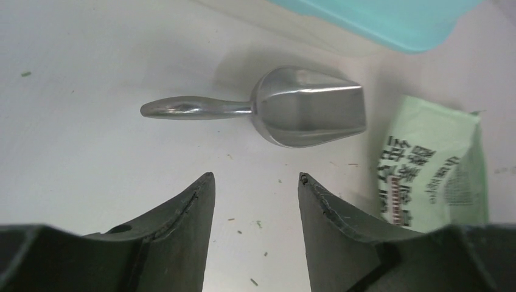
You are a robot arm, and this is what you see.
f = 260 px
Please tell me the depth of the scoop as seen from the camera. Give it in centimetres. The depth is 28.0 centimetres.
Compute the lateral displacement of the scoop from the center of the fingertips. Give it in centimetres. Roughly 5.2 centimetres right for the scoop.
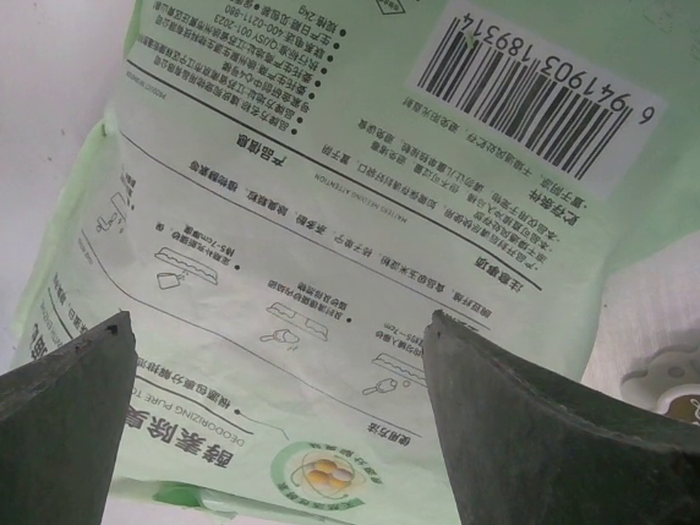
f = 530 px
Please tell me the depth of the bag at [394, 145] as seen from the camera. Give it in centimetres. The depth is 18.5 centimetres.
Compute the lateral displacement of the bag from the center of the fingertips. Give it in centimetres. Roughly 4.0 centimetres right for the bag.
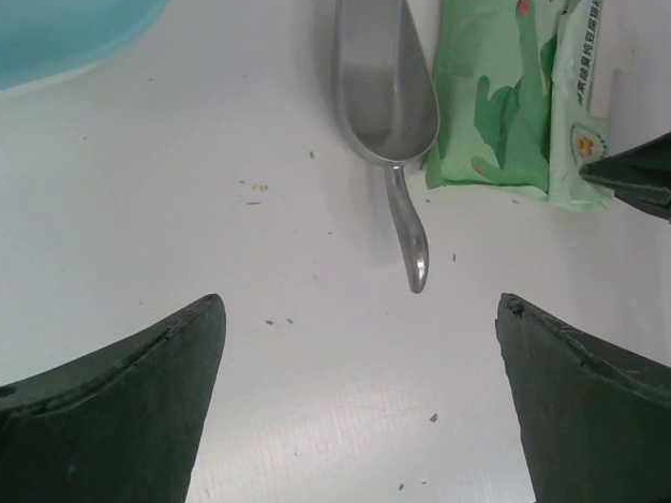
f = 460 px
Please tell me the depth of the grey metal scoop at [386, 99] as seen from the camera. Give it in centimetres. The depth is 36.1 centimetres.
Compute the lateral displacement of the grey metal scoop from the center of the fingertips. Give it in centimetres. Roughly 1.9 centimetres right for the grey metal scoop.
